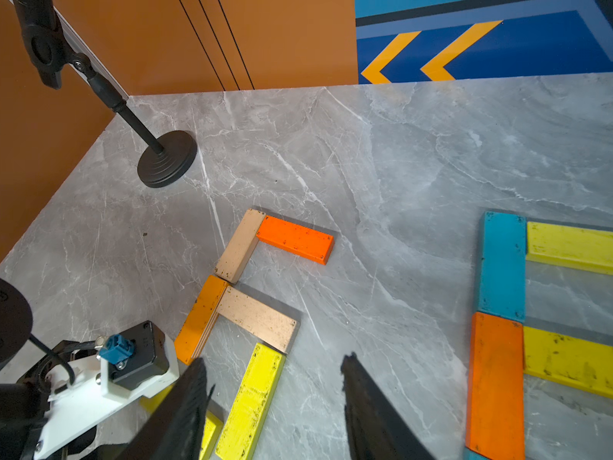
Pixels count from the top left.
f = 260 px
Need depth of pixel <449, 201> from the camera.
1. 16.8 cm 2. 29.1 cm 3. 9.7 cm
2
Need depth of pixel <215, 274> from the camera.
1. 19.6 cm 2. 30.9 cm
2
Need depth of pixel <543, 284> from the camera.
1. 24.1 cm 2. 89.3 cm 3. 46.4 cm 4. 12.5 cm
1
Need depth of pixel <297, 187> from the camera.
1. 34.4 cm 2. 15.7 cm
1
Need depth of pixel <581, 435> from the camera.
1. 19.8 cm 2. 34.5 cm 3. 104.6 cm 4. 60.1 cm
1
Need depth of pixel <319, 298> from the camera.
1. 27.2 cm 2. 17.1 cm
1
